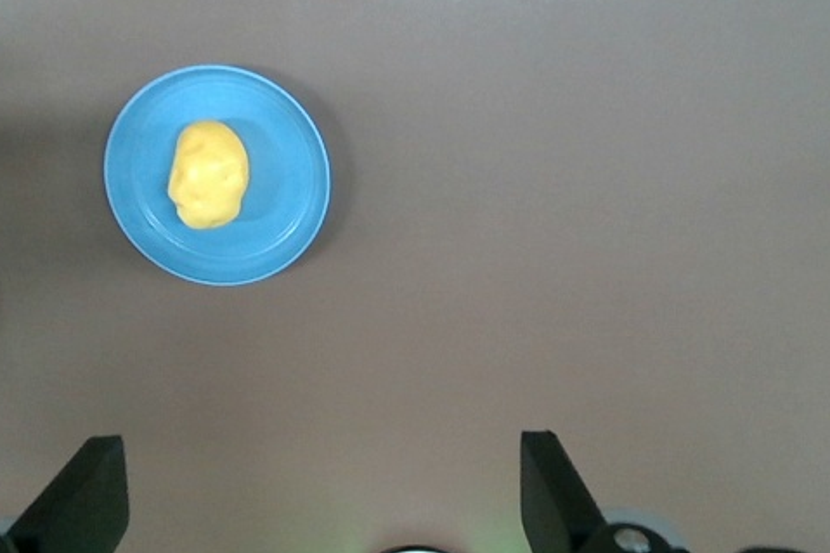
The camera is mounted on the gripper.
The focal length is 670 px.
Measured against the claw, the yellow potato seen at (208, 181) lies left.
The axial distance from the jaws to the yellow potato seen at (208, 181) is 39.4 centimeters.
